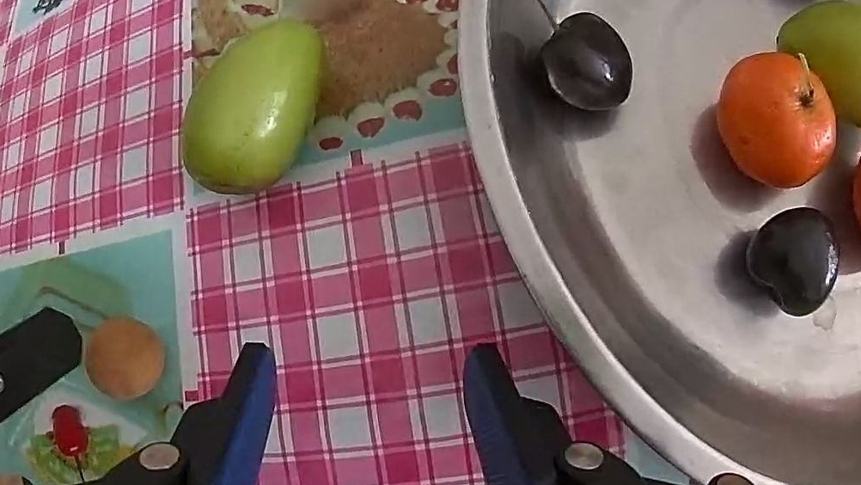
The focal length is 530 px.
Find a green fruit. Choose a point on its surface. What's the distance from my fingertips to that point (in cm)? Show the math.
Where the fingertips would meet: pixel (368, 368), depth ≈ 12.9 cm
Green fruit: pixel (249, 113), depth ≈ 13.8 cm
Forward = object depth - fingertip depth = 13.8 - 12.9 = 0.9 cm
Right of the fingertips ≈ -3.2 cm
Down from the fingertips ≈ -6.6 cm
Total distance = √(forward² + right² + down²) = √(0.9² + (-3.2)² + (-6.6)²) = 7.4 cm
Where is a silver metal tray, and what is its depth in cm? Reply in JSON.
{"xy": [626, 211], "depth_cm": 13.3}
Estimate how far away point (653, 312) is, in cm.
12.3
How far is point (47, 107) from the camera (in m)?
0.21
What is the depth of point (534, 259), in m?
0.11
